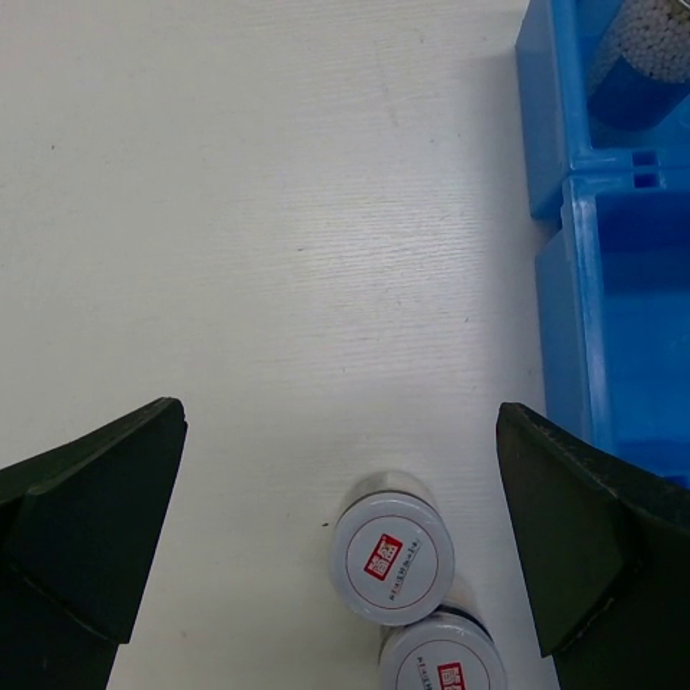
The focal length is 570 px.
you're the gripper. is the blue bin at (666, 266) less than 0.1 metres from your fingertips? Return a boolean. False
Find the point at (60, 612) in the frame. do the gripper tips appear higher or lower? Higher
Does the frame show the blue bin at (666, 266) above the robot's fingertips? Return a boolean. True
